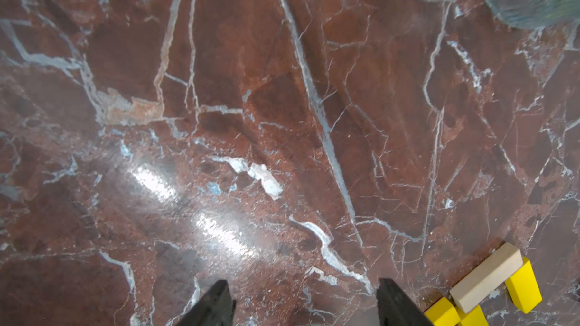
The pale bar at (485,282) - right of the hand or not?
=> Yes.
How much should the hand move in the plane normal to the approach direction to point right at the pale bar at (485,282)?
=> Right by 0.206 m, down by 0.132 m.
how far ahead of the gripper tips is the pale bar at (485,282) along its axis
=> 0.102 m.
